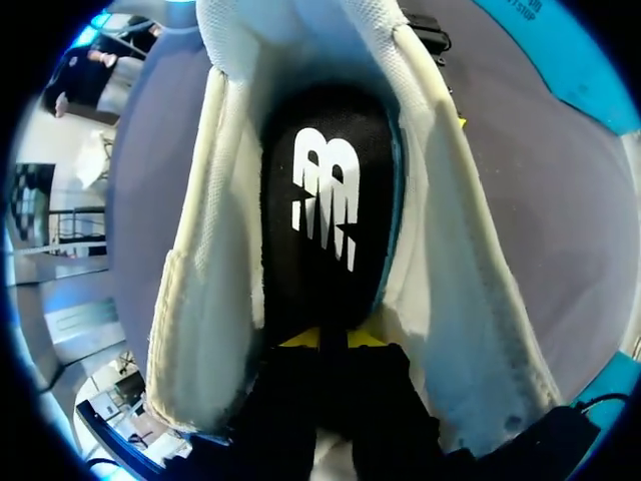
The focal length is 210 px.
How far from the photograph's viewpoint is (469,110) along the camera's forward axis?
4.04 inches

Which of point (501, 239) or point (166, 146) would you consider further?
point (166, 146)

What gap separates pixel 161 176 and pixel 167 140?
0.135 feet

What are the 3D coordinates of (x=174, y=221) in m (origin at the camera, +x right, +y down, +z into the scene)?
(-0.143, -0.022, 0.149)

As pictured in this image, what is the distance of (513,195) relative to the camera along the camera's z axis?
0.334 feet

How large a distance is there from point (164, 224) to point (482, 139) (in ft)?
0.89

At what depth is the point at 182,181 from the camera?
145 mm

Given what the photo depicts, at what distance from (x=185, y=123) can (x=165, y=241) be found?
4.61 inches

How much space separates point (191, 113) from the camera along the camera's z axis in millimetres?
141

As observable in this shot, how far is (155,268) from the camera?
0.16 metres

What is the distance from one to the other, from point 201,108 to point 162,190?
8.8 centimetres

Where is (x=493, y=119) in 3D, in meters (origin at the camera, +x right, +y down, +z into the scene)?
(0.115, -0.092, 0.099)

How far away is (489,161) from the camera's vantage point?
10.4 centimetres

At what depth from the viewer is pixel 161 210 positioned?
152 millimetres

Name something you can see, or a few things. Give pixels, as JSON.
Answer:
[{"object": "black insole", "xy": [323, 200]}]

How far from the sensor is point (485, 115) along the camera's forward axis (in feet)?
0.33

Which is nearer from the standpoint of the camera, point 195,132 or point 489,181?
point 489,181
